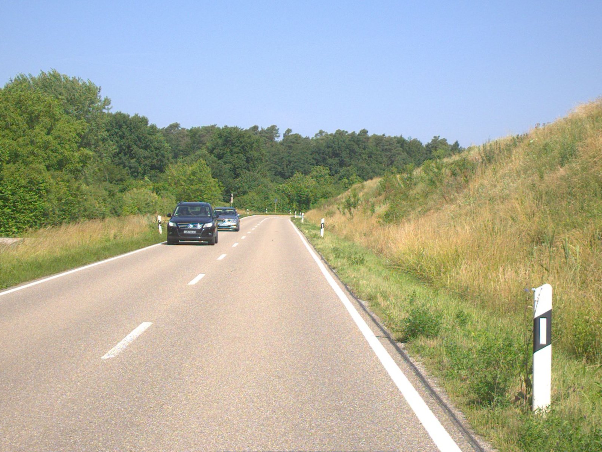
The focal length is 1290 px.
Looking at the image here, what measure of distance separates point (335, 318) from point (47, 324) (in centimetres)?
383

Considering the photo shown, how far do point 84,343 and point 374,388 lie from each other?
4.16 meters

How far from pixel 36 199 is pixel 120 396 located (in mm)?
63765

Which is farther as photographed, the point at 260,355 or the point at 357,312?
the point at 357,312

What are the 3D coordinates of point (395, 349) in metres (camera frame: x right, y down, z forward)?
(0.99, 1.29, 13.52)

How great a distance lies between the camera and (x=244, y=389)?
1058 centimetres

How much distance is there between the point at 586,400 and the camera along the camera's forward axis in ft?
33.7

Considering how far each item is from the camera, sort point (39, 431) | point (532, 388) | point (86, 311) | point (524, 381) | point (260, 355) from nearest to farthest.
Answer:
1. point (39, 431)
2. point (532, 388)
3. point (524, 381)
4. point (260, 355)
5. point (86, 311)

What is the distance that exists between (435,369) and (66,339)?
14.2 feet

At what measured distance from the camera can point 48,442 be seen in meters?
8.16

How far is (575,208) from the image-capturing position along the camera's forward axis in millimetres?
27935

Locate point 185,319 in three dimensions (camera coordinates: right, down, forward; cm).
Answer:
(-150, 121, 1676)

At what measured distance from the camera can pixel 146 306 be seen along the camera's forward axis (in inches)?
729

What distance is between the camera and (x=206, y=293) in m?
21.4

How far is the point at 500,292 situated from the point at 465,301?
111cm

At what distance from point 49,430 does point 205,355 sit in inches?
169

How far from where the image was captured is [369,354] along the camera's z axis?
13047mm

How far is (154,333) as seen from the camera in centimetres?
1501

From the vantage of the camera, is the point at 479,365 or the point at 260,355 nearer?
the point at 479,365

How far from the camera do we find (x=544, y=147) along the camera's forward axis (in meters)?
41.4

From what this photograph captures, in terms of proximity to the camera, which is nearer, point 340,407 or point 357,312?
point 340,407

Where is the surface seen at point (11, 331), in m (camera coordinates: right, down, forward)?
(-3.33, 1.20, 14.82)

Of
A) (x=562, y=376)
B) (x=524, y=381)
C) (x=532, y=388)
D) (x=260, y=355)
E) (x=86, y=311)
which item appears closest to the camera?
(x=532, y=388)
